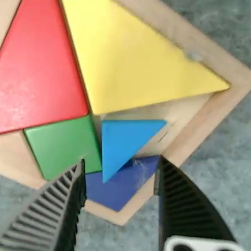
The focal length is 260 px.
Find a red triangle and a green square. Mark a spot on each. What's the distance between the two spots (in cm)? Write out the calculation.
Red triangle: at (27, 78), depth ≈ 12.5 cm
Green square: at (62, 145), depth ≈ 14.3 cm
Offset in the image plane ≈ 3.5 cm
Depth offset = 14.3 − 12.5 = 1.8 cm
Total distance = √(offset in the image plane² + depth offset²) = √(3.5² + 1.8²) = 3.9 cm
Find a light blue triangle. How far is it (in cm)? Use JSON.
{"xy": [124, 142], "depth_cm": 14.3}
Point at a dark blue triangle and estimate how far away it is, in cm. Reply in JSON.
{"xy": [120, 192], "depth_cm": 16.2}
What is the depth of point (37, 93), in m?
0.129
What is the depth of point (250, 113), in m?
0.149
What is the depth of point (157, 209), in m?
0.182
